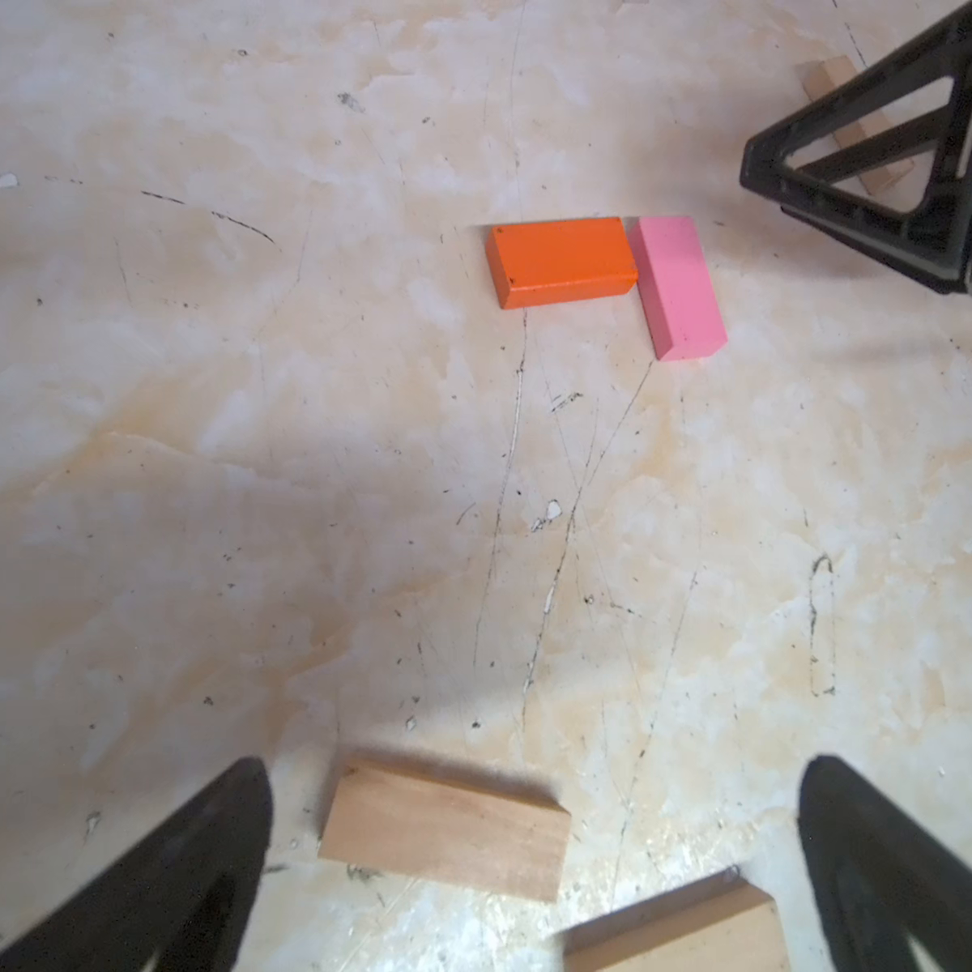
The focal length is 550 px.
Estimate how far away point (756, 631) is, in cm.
22.9
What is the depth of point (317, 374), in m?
0.204
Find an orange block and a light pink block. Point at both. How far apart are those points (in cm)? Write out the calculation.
Orange block: at (554, 261), depth ≈ 22.7 cm
Light pink block: at (667, 251), depth ≈ 24.5 cm
Gap across the image ≈ 5.3 cm
Depth gap = 24.5 − 22.7 = 1.8 cm
Total distance = √(gap across the image² + depth gap²) = √(5.3² + 1.8²) = 5.6 cm
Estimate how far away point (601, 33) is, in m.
0.287
